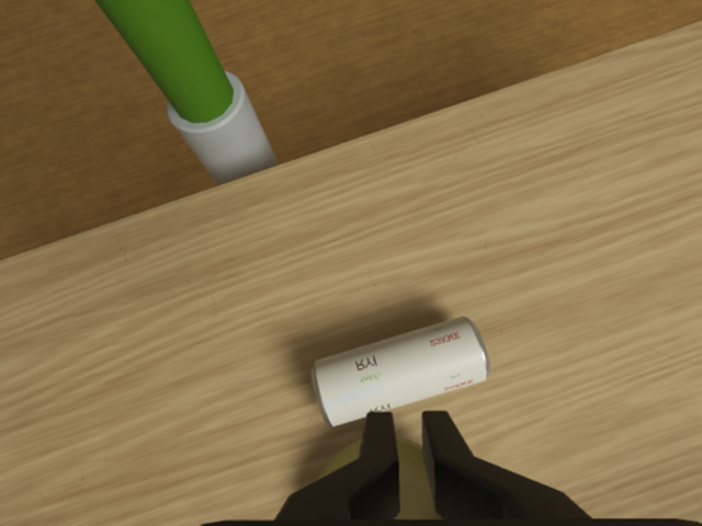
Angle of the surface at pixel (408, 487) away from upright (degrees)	88°
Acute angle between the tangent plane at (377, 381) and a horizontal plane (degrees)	16°
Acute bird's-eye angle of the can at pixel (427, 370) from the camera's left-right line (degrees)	16°
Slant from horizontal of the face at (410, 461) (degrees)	39°
